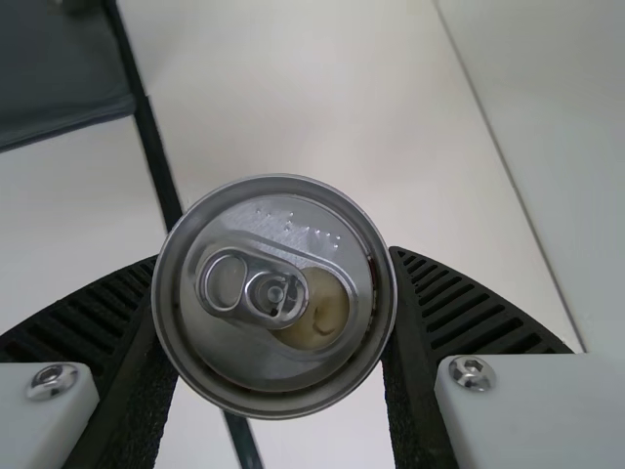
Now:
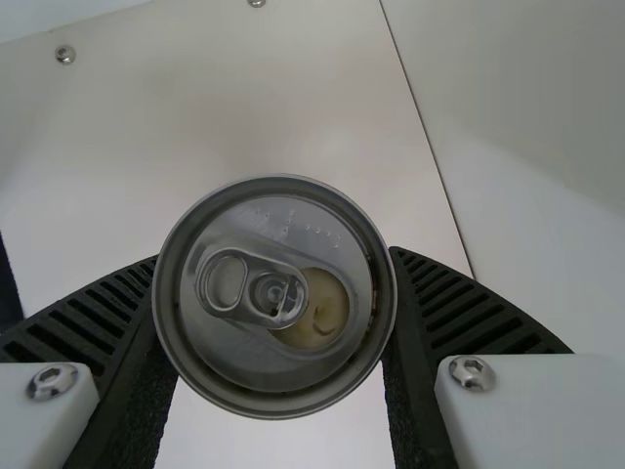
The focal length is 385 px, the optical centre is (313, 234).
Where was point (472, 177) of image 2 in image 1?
[487, 67]
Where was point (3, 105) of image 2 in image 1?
[156, 22]
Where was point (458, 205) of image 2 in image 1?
[478, 91]
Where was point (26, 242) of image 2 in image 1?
[171, 113]
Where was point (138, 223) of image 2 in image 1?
[252, 100]
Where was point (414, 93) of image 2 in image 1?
[442, 19]
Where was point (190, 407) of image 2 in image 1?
hidden
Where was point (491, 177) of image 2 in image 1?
[501, 63]
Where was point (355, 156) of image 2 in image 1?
[404, 58]
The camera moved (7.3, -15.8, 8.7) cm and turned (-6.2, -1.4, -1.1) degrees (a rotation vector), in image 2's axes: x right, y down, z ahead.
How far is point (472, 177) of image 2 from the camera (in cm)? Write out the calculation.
Same point in image 1: (487, 67)
Lens distortion: small
Corrected for the turn = (487, 67) rotated by (6.2, 1.4, 1.1) degrees = (512, 16)
Disparity in y = 16 - 177 = -161 px
Pixels from centre = 16 - 234 = -218 px
Depth = (focal length * move down - pixels from centre * move ahead) / disparity = (385 * (-15.8) - (-218) * 8.7) / (-161) = (-6083 - (-1896.6)) / (-161) = -4186.4 / (-161) = 26.0 cm
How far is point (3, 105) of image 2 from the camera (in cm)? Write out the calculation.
Same point in image 1: (156, 22)
Lens distortion: small
Corrected for the turn = (156, 22) rotated by (6.2, 1.4, 1.1) degrees = (161, -37)
Disparity in x = 161 - 3 = 158 px
Pixels from centre = 161 - 313 = -152 px
Depth = (focal length * move right - pixels from centre * move ahead) / disparity = (385 * 7.3 - (-152) * 8.7) / 158 = (2810.5 - (-1322.4)) / 158 = 4132.9 / 158 = 26.2 cm
